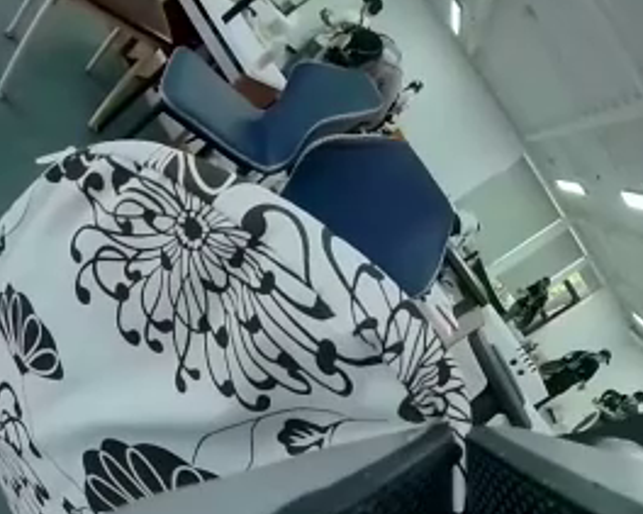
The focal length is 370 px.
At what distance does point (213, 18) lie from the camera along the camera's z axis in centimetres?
140.3

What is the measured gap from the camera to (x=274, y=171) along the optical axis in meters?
1.108

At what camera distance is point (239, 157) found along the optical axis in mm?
1051

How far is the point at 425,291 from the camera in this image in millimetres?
869

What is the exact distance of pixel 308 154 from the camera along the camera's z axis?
850 millimetres

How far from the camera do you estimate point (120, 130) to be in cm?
133.7

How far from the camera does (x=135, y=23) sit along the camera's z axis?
3.164ft

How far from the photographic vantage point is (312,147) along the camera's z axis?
83.8 cm
